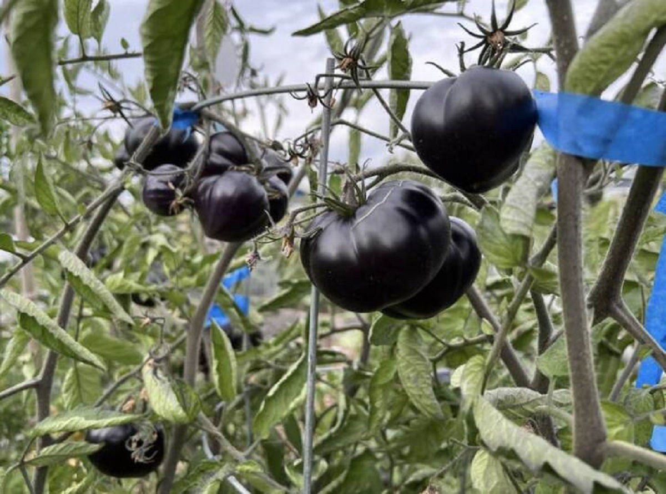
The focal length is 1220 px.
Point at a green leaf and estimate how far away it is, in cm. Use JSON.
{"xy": [399, 72], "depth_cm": 75.9}
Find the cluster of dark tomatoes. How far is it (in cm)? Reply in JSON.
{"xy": [216, 184], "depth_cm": 86.9}
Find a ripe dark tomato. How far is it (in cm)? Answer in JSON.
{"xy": [379, 247], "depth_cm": 66.7}
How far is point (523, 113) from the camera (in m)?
0.630
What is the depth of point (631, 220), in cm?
62.5
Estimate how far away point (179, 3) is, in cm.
52.5
